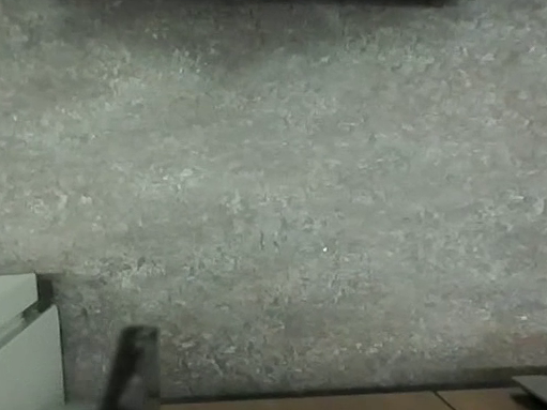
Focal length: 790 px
how far away is pixel <450, 325> from the camera in this shot
a. 121.0 cm
b. 17.4 cm
c. 63.3 cm
d. 33.2 cm
Answer: a
the depth at pixel <329, 278>?
a. 199.8 cm
b. 119.9 cm
Answer: b
Could you check if pixel <95, 253> is closer to the camera than 50 cm?
a. No
b. Yes
Answer: a
What distance is pixel <48, 403> from the camera at?
a. 70.9 cm
b. 236.5 cm
c. 158.3 cm
d. 105.9 cm
Answer: d
What depth would a depth sensor at the camera report for pixel <167, 194>?
a. 75.3 cm
b. 48.0 cm
c. 118.1 cm
Answer: c
